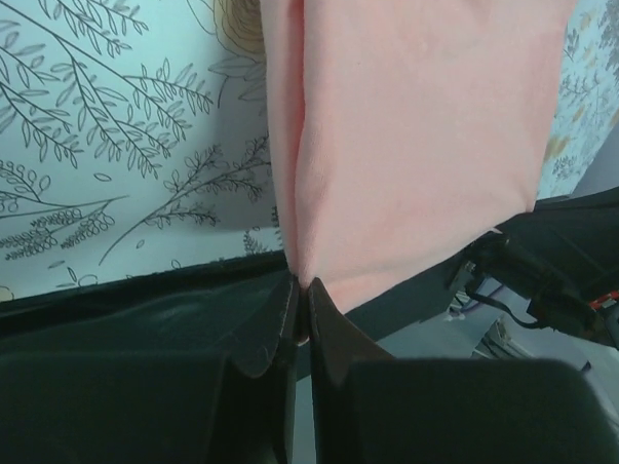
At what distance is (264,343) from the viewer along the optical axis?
83mm

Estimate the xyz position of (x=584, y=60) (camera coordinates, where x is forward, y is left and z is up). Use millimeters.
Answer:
(365, -249, 156)

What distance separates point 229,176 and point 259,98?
0.035m

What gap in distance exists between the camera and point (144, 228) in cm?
15.8

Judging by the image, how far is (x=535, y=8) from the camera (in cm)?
23.6

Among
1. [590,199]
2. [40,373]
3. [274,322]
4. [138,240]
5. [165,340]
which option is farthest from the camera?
[590,199]

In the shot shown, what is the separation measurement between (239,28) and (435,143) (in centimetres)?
11.4

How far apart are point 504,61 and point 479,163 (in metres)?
0.060

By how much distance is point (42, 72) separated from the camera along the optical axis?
110mm

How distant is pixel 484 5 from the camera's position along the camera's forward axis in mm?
206

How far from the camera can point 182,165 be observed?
6.08 inches

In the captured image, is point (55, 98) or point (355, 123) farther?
point (355, 123)

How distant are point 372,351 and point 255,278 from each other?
148 mm

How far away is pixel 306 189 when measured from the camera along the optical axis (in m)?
0.139

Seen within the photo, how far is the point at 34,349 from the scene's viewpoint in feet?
0.513

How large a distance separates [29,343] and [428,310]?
38.8cm

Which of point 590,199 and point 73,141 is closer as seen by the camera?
point 73,141

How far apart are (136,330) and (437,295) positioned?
1.123ft

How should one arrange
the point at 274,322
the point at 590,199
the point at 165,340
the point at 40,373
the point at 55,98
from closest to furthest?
the point at 40,373 → the point at 274,322 → the point at 55,98 → the point at 165,340 → the point at 590,199

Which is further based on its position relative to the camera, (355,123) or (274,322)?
(355,123)

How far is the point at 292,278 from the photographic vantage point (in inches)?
5.35

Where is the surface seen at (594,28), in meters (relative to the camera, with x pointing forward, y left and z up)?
(0.343, -0.243, 0.173)

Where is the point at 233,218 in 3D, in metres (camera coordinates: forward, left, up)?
(0.187, 0.035, 0.006)
